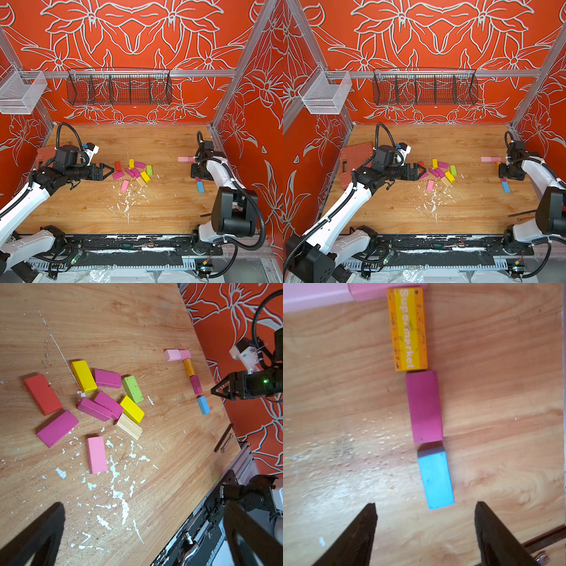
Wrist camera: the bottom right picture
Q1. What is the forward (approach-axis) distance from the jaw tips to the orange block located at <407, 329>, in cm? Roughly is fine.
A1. 9 centimetres

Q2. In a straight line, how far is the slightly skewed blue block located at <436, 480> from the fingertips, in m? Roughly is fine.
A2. 0.07 metres

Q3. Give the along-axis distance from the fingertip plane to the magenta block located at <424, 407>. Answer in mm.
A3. 73 millimetres

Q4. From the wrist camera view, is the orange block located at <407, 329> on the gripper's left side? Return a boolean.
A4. true

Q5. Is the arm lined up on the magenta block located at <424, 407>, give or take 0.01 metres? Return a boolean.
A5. false

